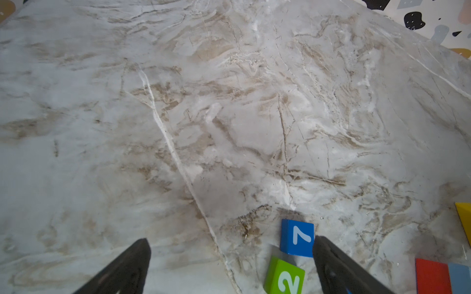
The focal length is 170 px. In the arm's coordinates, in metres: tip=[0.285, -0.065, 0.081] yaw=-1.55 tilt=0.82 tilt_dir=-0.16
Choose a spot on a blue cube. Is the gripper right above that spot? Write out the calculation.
Blue cube: pixel (296, 243)
Where the gripper would land: (216, 235)
Error right in the picture ≈ 0.079 m
Error up in the picture ≈ -0.007 m
Picture right, in the arm's axes = (cos(yaw), sin(yaw)) = (cos(-1.55), sin(-1.55)) = (0.021, -1.000)
Picture up, in the arm's axes = (-sin(yaw), cos(yaw)) = (1.000, 0.021)
Move = error right * picture right + error up * picture up = 0.079 * (0.021, -1.000) + (-0.007) * (1.000, 0.021) = (-0.005, -0.079) m
Target = tip + move = (0.285, -0.065) + (-0.005, -0.079) = (0.280, -0.144) m
Distance to move = sqrt((-0.005)^2 + (-0.079)^2) = 0.079 m
Lined up (within 0.02 m)? 0.079 >= 0.02, so no
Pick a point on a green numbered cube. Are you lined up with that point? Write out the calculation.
Green numbered cube: pixel (285, 276)
Where the gripper would land: (216, 235)
Error right in the picture ≈ 0.063 m
Error up in the picture ≈ -0.032 m
Picture right, in the arm's axes = (cos(yaw), sin(yaw)) = (cos(-1.55), sin(-1.55)) = (0.021, -1.000)
Picture up, in the arm's axes = (-sin(yaw), cos(yaw)) = (1.000, 0.021)
Move = error right * picture right + error up * picture up = 0.063 * (0.021, -1.000) + (-0.032) * (1.000, 0.021) = (-0.031, -0.064) m
Target = tip + move = (0.285, -0.065) + (-0.031, -0.064) = (0.254, -0.129) m
Distance to move = sqrt((-0.031)^2 + (-0.064)^2) = 0.071 m
Lined up (within 0.02 m)? 0.071 >= 0.02, so no
